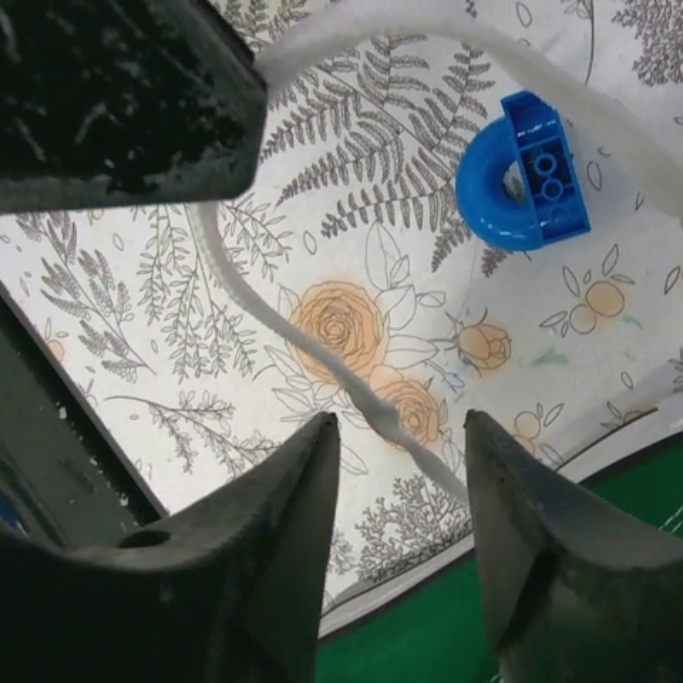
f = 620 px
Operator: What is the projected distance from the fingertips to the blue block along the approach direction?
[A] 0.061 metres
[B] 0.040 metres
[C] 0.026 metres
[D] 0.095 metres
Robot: D
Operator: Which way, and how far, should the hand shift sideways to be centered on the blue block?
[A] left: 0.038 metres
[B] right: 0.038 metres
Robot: B
